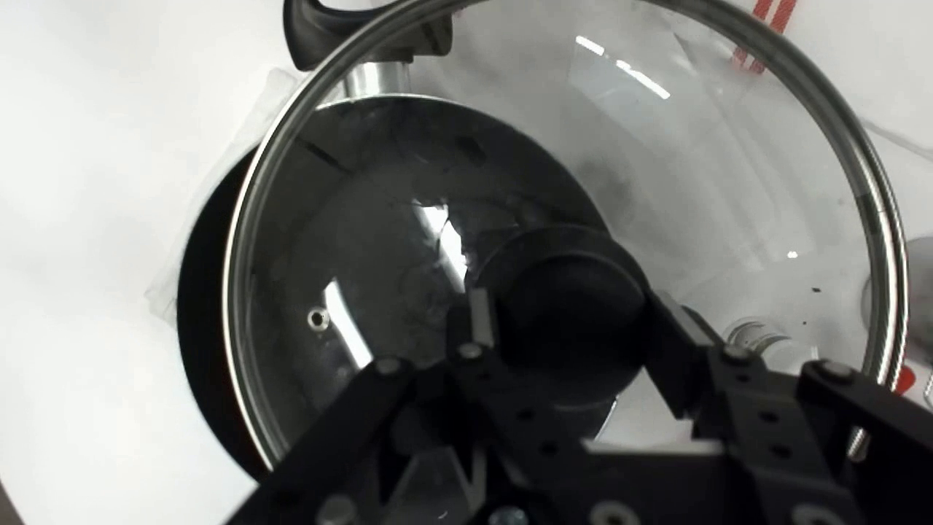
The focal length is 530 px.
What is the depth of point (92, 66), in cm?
36.6
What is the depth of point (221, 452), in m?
0.417
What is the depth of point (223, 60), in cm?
36.4
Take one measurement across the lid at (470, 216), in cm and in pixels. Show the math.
Physical size ≈ 23.9 cm
Opposite edges: (227, 247), (879, 164)
Size in pixels = √((879 - 227)² + (247 - 164)²) = 657 px
